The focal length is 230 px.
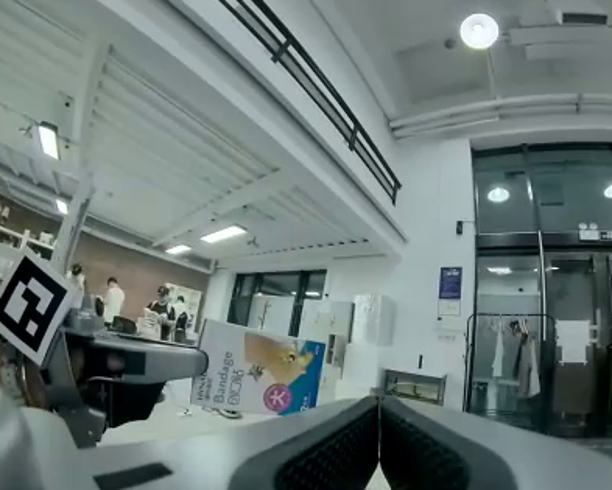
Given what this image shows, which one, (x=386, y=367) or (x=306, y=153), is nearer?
(x=306, y=153)

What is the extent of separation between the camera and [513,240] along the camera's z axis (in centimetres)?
235.5

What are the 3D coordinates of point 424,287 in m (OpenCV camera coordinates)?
(1.541, 0.534, 2.795)

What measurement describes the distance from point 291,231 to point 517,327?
11.335 feet

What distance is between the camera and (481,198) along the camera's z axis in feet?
9.70

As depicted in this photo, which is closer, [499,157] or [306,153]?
[306,153]

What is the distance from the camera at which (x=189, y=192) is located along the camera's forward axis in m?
3.33

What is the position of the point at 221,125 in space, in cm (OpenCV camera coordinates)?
(-77.5, -105.3, 209.8)

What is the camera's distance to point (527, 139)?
2615mm

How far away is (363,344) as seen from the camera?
105.97 inches

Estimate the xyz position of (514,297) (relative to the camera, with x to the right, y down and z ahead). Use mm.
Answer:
(2571, 595, 2126)

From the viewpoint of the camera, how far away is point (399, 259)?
3.22 m

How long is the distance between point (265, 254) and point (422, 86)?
469.0 cm

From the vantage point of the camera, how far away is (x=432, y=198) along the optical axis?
10.625 feet

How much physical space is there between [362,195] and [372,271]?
1397mm

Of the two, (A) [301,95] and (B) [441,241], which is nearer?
(A) [301,95]

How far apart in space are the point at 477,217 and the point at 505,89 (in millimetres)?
2500

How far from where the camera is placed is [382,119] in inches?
149.05

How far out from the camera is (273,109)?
172.6 cm

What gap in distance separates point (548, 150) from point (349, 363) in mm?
4559

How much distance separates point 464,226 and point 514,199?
997 millimetres

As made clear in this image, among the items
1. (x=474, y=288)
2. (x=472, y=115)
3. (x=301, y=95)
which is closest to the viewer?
(x=301, y=95)

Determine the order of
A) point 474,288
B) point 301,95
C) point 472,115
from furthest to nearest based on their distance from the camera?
point 472,115 → point 474,288 → point 301,95
